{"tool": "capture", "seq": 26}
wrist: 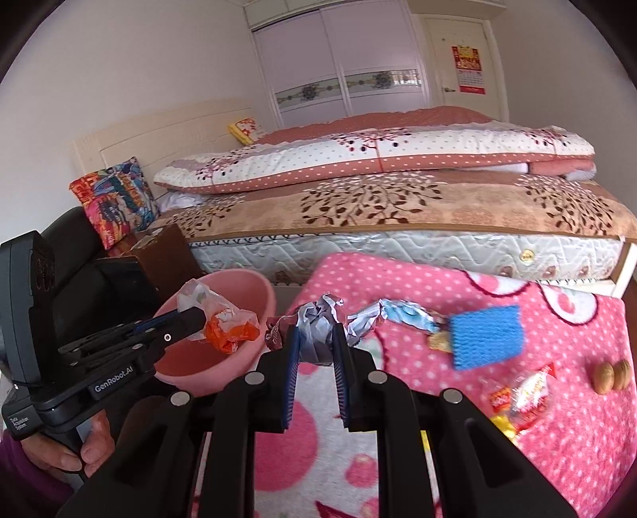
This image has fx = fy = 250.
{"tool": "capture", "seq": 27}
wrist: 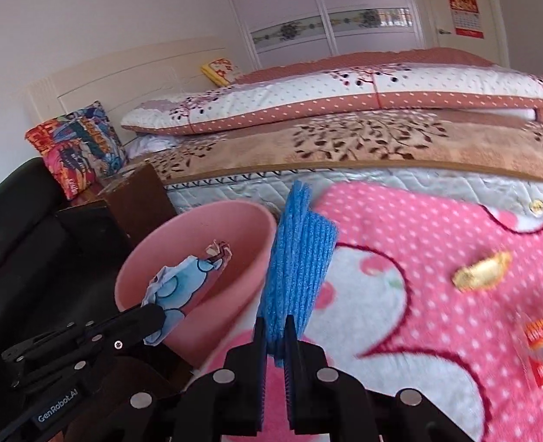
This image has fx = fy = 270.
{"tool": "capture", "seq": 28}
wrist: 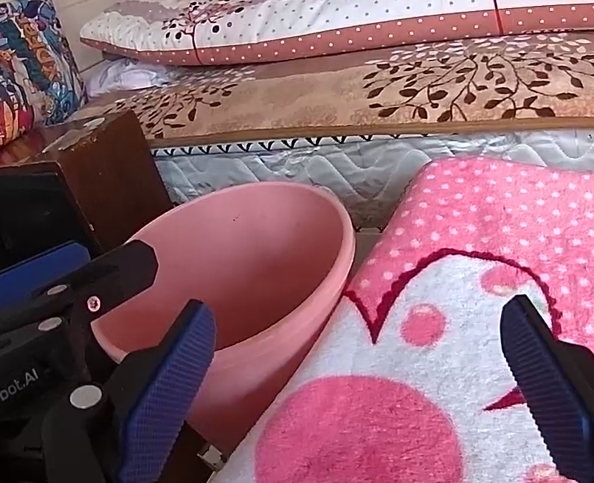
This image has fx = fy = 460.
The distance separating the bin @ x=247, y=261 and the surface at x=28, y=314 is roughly 0.362 metres.
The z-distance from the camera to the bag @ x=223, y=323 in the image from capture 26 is 0.182 metres.
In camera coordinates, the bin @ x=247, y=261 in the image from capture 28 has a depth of 0.476 metres.
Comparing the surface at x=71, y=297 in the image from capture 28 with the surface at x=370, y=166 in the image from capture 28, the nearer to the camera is the surface at x=71, y=297 in the image from capture 28.
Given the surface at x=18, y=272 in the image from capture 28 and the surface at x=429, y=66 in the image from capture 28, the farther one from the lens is the surface at x=429, y=66 in the image from capture 28.
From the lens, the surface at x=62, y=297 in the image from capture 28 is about 0.125 metres away.
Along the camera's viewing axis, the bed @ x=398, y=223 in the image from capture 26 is 0.505 metres out.
